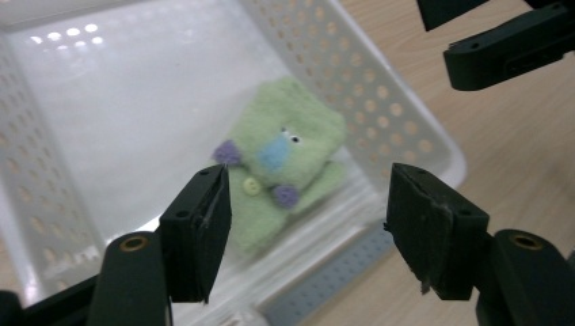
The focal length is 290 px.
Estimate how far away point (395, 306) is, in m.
0.212
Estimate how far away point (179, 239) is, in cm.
6.9
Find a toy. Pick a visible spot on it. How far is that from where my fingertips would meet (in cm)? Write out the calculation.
Where the fingertips would meet: pixel (314, 180), depth: about 11.2 cm
Toy: pixel (286, 139), depth: about 19.3 cm
Forward = object depth - fingertip depth = 19.3 - 11.2 = 8.1 cm
Right of the fingertips: about -1.0 cm
Down from the fingertips: about -2.2 cm
Total distance = sqrt(forward^2 + right^2 + down^2) = sqrt(8.1^2 + (-1.0)^2 + (-2.2)^2) = 8.5 cm
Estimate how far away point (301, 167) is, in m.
0.187
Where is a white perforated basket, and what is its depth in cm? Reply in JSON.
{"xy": [132, 76], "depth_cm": 23.8}
